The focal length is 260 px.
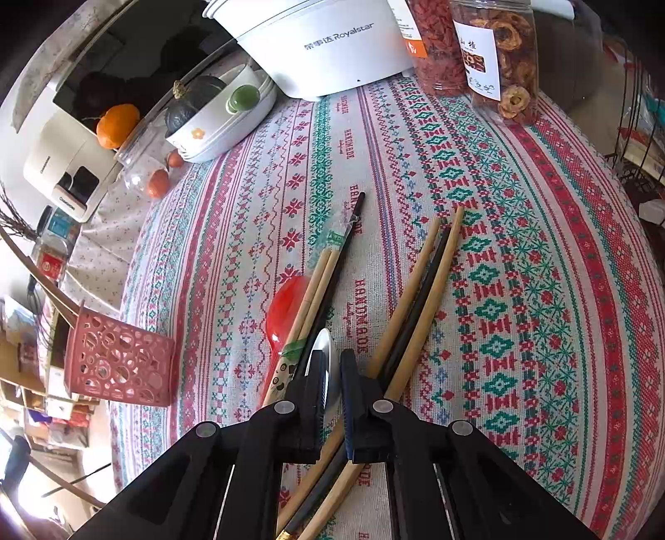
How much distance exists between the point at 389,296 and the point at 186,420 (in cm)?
18.3

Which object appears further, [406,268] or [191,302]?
[191,302]

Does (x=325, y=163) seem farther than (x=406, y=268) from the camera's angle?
Yes

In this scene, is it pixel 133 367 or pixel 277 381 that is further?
pixel 133 367

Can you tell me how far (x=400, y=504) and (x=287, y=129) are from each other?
30.0 centimetres

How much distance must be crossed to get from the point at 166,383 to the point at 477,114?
1.136ft

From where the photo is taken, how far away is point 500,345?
0.097 m

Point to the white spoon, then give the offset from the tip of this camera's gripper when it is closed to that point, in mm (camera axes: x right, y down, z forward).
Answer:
(328, 353), offset (-4, -7, -9)

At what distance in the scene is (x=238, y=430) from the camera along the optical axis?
0.071 m

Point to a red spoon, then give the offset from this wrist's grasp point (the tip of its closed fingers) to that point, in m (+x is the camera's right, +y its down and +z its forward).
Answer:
[285, 312], offset (-0.029, -0.025, 0.013)

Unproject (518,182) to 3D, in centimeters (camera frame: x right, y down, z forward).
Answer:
(11.0, -6.6, 11.4)

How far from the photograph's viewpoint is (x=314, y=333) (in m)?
0.136

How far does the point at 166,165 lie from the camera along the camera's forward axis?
1.104 ft

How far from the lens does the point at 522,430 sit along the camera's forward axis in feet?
0.254

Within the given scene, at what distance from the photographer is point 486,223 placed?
117 mm

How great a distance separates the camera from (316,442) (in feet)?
0.223

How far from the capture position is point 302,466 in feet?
0.380

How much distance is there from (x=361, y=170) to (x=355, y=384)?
142 millimetres

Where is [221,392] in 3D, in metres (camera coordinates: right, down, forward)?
(-0.079, 0.070, 0.157)
